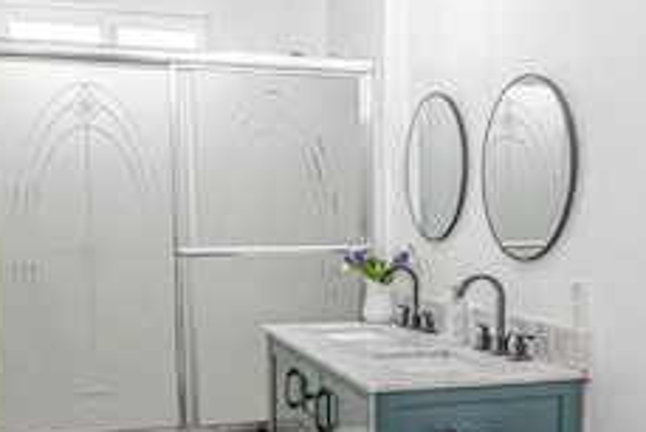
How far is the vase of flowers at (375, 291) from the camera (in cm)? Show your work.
Edges: (370, 248), (370, 323)
True span ≈ 28.7 cm
Span in pixels = 323 − 248 = 75 px
Focal length ≈ 820 px
Distance = focal length × true span / span in pixels = 820 × 28.7 / 75 = 313.8 cm
